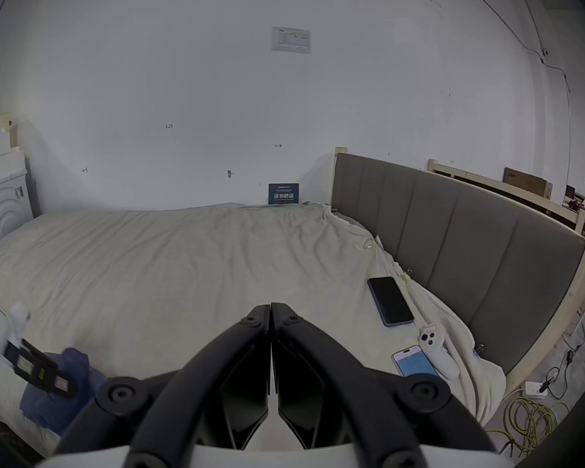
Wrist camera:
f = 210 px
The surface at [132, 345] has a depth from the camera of 31 cm.
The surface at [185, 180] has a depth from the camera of 106 cm.
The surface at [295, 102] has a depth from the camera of 102 cm.
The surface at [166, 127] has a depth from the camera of 91 cm.
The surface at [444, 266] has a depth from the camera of 43 cm.
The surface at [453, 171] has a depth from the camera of 119 cm.
